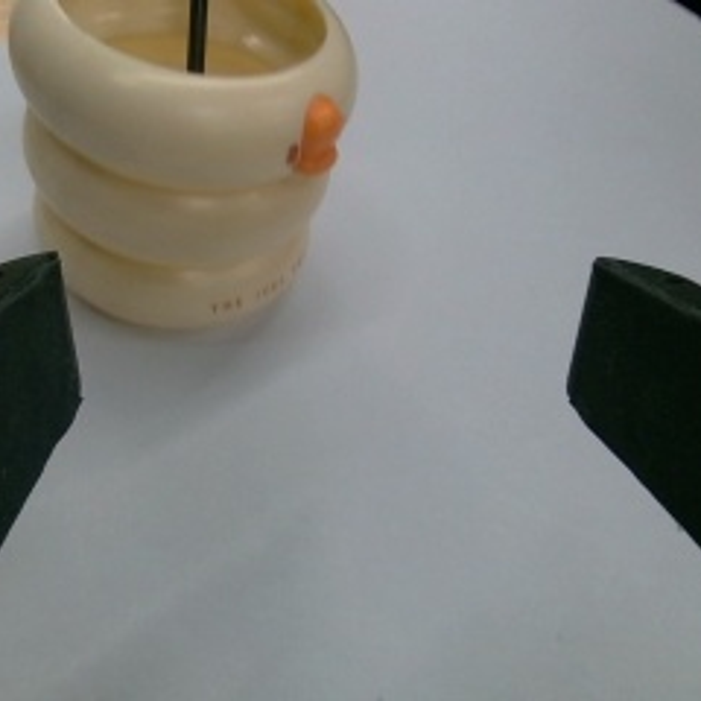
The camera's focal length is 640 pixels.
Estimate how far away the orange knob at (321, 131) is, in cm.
16.8
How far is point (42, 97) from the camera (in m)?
0.165
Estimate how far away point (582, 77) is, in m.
0.428
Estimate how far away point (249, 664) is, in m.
0.173
